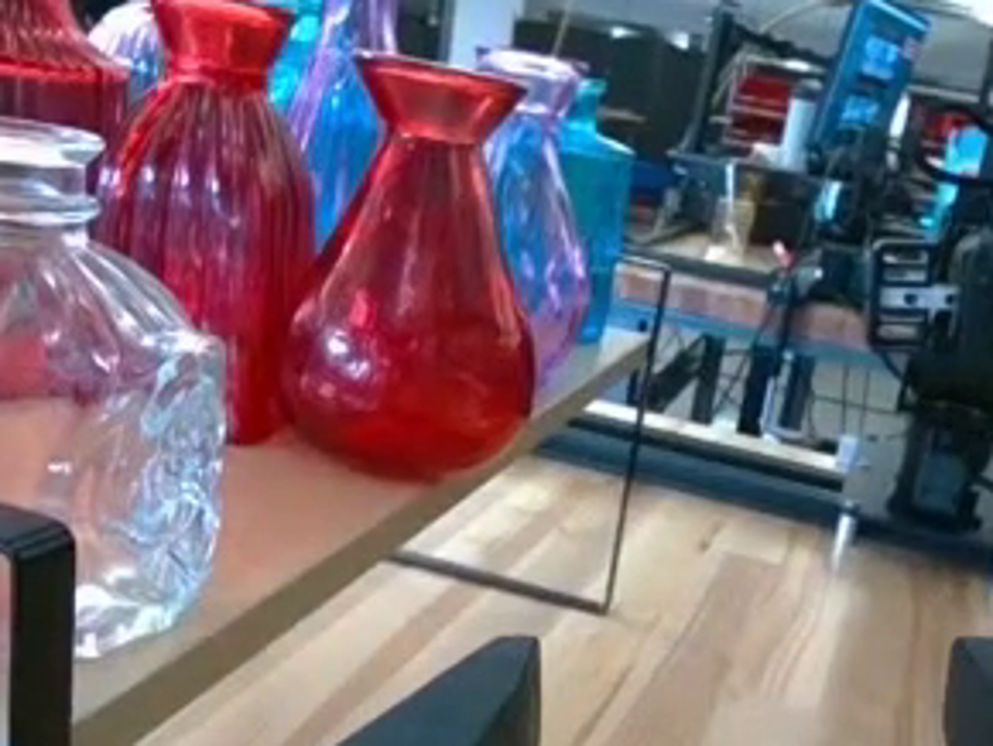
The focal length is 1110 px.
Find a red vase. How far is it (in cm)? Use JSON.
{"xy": [412, 354], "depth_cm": 27.7}
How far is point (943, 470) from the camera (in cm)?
73.9
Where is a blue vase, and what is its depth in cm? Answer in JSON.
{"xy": [594, 159], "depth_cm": 46.1}
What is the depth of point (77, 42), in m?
0.29
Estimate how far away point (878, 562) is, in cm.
71.7
